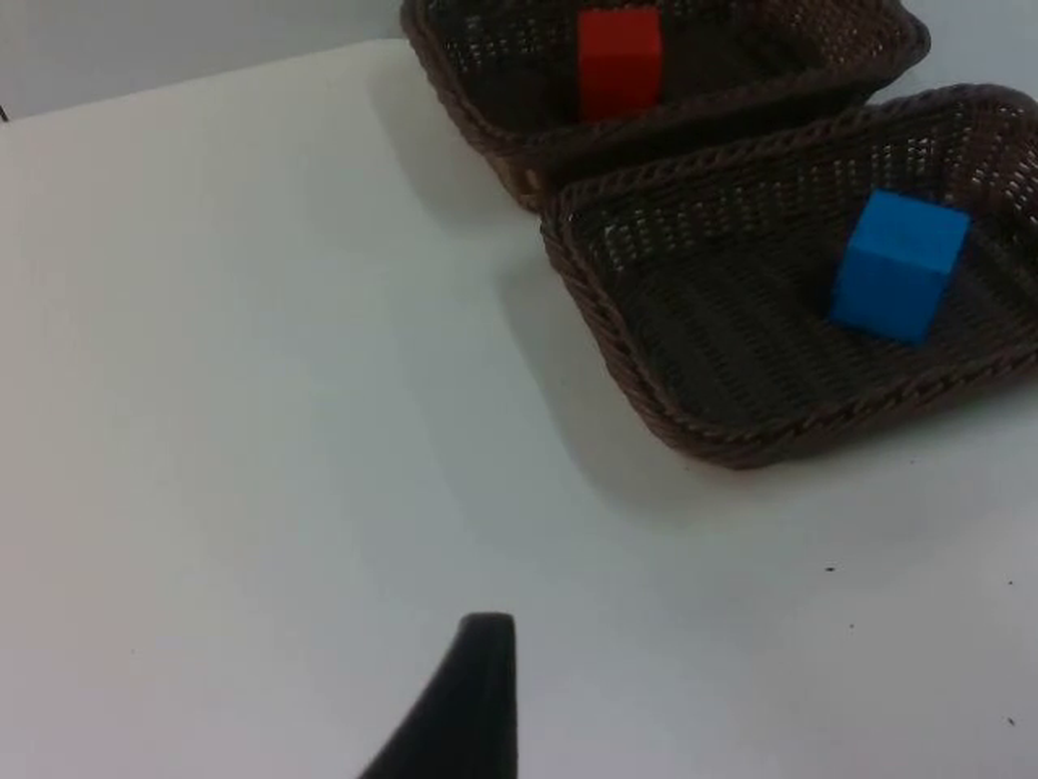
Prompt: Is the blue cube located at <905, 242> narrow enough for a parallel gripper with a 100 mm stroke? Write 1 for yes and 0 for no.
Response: 1

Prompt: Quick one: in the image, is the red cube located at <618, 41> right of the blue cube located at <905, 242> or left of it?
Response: left

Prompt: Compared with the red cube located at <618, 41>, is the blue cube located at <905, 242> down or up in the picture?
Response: down

